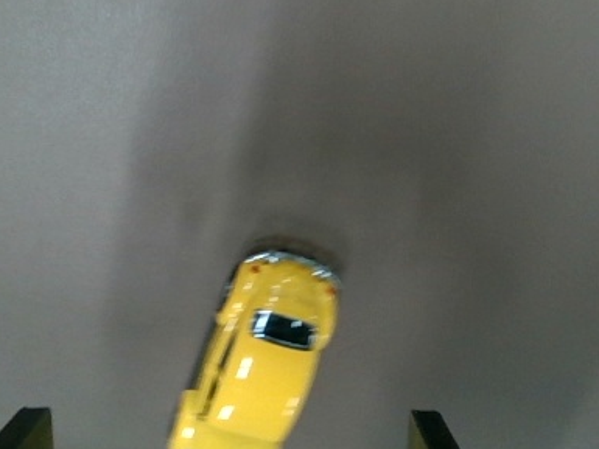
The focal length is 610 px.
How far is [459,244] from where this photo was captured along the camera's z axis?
263mm

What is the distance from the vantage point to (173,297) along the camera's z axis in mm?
254

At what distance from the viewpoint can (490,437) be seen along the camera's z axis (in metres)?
0.300

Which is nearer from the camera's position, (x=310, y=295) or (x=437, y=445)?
(x=437, y=445)

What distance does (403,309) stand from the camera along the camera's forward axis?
0.885 ft

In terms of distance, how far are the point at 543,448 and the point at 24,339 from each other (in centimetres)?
25.0

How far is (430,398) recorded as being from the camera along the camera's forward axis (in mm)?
288

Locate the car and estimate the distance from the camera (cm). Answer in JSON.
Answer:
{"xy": [259, 367], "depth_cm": 23.2}

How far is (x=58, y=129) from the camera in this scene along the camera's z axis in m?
0.225

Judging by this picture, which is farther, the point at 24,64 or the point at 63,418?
the point at 63,418

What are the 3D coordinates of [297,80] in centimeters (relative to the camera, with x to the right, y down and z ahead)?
(-0.1, -5.6, 23.0)

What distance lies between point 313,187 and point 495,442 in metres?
0.160

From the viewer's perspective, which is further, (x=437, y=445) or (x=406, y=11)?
(x=406, y=11)

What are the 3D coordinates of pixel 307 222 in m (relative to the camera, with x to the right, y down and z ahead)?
(0.003, -0.001, 0.250)

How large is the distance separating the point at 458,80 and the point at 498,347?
125 mm

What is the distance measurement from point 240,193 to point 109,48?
74mm

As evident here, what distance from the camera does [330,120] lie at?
23.7 cm

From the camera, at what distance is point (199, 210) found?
0.796ft
